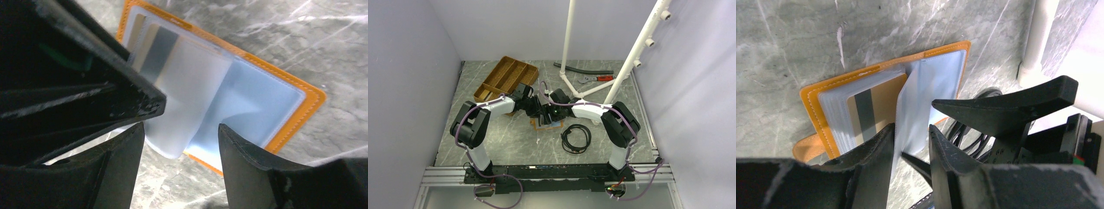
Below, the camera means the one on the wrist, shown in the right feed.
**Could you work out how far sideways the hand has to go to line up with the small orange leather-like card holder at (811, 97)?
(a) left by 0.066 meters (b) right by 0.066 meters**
(a)

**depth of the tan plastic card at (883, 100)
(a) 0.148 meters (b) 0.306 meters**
(a)

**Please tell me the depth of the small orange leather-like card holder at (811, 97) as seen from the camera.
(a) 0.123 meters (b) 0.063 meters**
(a)

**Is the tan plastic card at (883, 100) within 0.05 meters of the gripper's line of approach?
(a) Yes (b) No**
(a)

